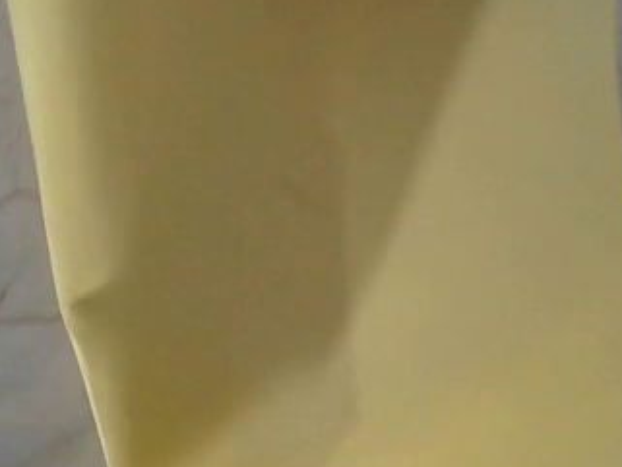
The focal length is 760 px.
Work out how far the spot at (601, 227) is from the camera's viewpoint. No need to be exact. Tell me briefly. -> Relative to the camera, the spot at (601, 227) sits at a depth of 132mm.
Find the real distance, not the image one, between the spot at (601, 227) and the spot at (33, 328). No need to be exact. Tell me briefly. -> The spot at (601, 227) and the spot at (33, 328) sit about 97mm from each other.
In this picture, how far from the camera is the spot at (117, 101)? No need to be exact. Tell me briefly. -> The distance between the lens and the spot at (117, 101) is 76mm.
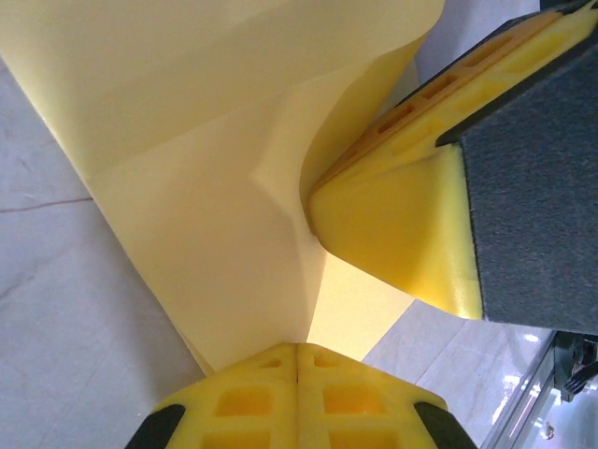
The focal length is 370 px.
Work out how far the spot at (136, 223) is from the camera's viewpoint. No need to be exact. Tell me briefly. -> Relative to the camera, the spot at (136, 223) sits at a depth of 64mm.
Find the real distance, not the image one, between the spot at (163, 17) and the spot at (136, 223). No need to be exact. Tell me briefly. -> The spot at (163, 17) and the spot at (136, 223) sit about 35mm from each other.
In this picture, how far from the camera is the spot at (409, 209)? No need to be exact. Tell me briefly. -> The distance between the lens and the spot at (409, 209) is 64mm.
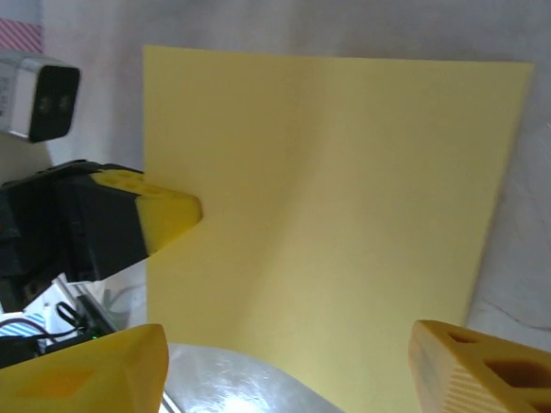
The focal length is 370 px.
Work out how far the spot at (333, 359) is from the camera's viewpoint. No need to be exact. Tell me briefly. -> Relative to the camera, the spot at (333, 359) sits at a depth of 215mm.
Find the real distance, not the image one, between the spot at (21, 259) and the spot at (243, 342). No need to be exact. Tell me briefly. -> The spot at (21, 259) and the spot at (243, 342) sit about 154mm from each other.
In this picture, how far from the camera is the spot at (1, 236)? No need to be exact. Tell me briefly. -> The distance between the lens and the spot at (1, 236) is 181mm.
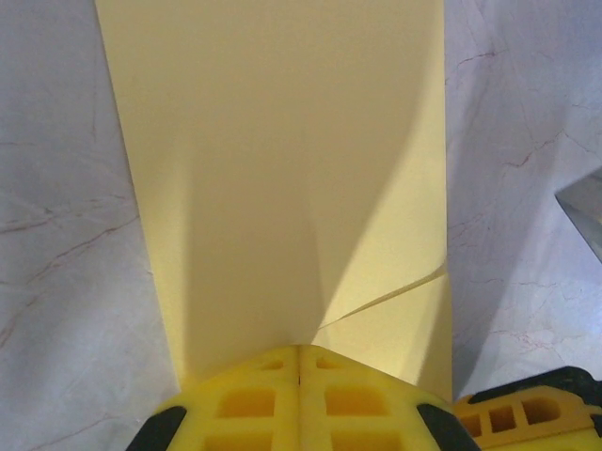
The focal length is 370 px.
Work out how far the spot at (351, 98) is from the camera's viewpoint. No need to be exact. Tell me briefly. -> Relative to the camera, the spot at (351, 98) sits at a depth of 100mm.
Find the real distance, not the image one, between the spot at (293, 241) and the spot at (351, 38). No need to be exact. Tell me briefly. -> The spot at (293, 241) and the spot at (351, 38) sit about 56mm from each other.
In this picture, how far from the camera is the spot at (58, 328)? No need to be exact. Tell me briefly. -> The distance between the lens and the spot at (58, 328) is 63mm.
